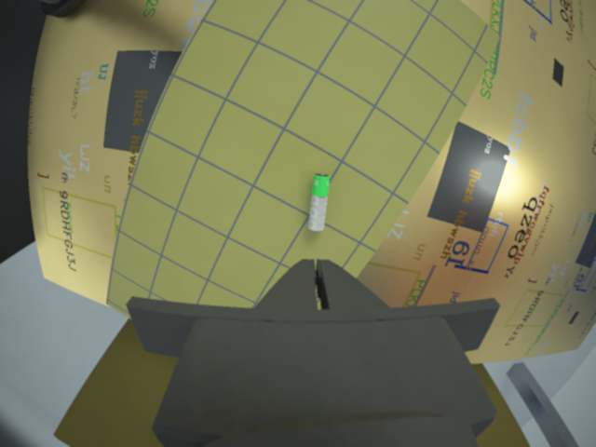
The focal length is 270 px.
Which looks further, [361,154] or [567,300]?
[567,300]

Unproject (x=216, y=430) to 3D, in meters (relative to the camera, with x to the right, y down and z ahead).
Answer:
(-0.016, 0.042, 0.042)

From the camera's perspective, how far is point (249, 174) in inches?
9.43

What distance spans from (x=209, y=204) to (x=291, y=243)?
0.087 meters

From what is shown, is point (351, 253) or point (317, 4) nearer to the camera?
point (317, 4)

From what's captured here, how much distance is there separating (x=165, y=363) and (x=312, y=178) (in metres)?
0.592

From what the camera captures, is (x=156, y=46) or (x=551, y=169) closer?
(x=156, y=46)

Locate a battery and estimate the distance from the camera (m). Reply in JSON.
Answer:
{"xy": [318, 201], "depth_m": 0.234}

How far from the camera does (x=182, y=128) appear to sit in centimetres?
22.3

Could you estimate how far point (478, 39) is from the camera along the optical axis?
187 millimetres

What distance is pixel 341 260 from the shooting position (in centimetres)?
27.0

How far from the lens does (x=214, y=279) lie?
279 millimetres

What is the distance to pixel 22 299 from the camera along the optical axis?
1424mm

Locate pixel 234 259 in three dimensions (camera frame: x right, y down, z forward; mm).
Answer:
(-65, 36, 270)

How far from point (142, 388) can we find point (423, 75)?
0.727 m

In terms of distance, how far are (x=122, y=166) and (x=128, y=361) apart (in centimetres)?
53.0

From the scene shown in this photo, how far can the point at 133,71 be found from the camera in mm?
201

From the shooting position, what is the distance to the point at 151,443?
34.8cm
